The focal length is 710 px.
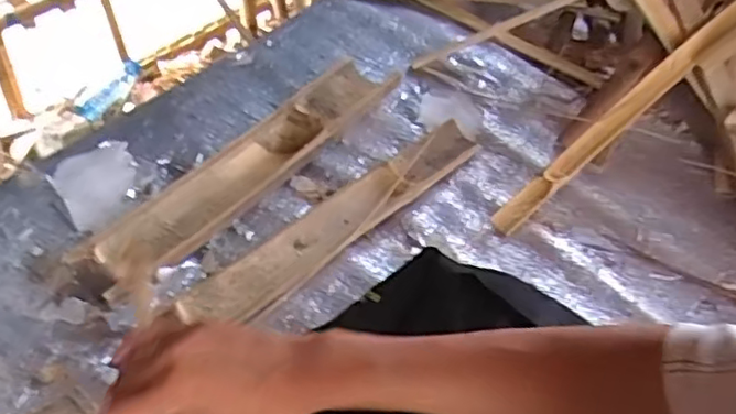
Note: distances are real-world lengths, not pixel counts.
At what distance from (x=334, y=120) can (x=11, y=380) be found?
0.526m

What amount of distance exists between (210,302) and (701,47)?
741 mm

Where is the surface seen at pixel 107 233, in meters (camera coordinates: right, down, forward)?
(-0.316, 0.033, 0.866)

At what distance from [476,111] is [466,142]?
0.065 m

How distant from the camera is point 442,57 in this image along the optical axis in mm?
1159

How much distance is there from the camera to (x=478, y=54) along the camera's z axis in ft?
3.816

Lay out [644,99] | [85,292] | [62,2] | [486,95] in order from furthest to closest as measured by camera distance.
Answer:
1. [62,2]
2. [486,95]
3. [644,99]
4. [85,292]

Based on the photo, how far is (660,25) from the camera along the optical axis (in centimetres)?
103.3

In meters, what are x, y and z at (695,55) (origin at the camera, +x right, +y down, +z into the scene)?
(0.454, -0.210, 0.989)

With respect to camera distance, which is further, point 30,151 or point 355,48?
point 30,151

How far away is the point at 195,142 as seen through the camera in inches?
39.73

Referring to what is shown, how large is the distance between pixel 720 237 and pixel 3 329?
88.7 centimetres

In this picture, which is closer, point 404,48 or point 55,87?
point 404,48

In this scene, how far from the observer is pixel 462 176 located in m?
1.003

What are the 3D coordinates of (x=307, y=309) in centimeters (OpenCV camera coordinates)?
(-7.1, 12.3, 84.9)

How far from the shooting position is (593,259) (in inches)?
36.48

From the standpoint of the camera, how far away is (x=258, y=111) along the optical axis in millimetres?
1056

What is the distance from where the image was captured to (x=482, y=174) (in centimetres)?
100.6

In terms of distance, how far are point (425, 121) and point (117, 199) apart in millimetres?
452

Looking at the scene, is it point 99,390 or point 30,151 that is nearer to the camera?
point 99,390

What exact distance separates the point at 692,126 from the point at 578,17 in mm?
272

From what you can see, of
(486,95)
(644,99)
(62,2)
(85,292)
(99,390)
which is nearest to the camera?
(99,390)

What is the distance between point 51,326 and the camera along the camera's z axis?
2.664ft
